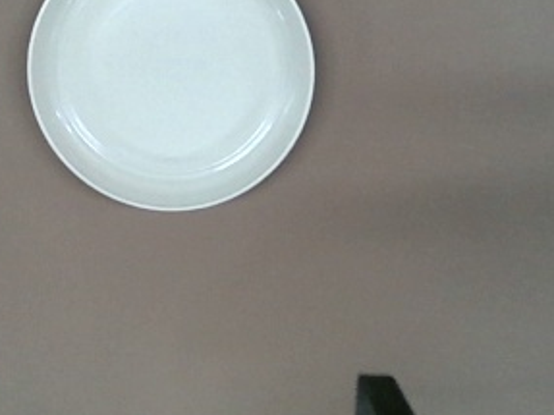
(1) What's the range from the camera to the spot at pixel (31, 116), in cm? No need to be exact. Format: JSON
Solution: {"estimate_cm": 53}
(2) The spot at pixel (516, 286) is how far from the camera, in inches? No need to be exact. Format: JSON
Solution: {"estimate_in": 24}
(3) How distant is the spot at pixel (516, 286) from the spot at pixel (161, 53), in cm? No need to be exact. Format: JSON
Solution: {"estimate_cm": 33}
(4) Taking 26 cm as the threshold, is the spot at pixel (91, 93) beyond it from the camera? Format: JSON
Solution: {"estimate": true}
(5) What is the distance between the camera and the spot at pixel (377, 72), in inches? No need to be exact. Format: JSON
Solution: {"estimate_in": 21}
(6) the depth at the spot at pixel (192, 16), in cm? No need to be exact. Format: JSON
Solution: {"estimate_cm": 51}
